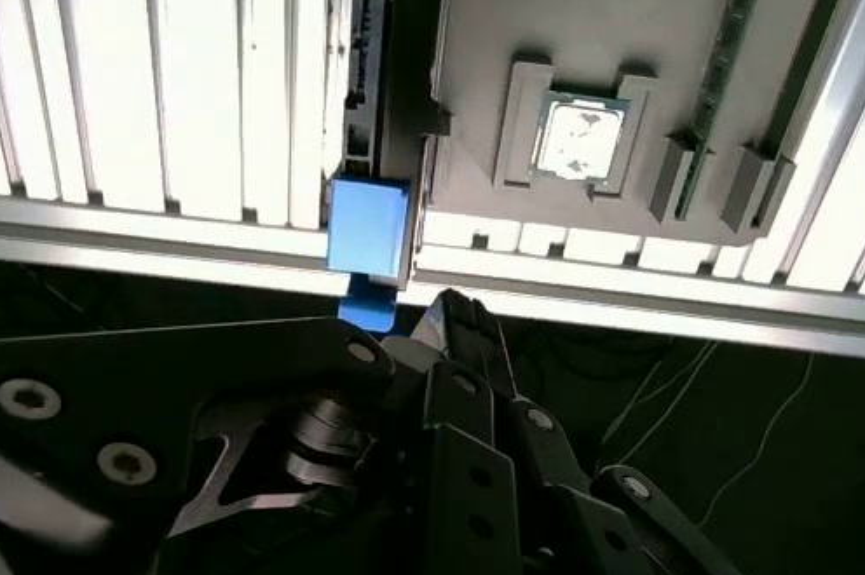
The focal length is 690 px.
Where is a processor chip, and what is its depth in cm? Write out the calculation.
Location: (578, 135)
Opposite edges: (571, 178), (587, 98)
Span in the image = √((587 - 571)² + (178 - 98)²) = 82 px
True span ≈ 3.4 cm
Distance = focal length × true span / span in the image = 690 × 3.4 / 82 = 28.6 cm
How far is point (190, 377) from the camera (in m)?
0.090
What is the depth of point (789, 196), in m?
0.337
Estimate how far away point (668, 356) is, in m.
1.358
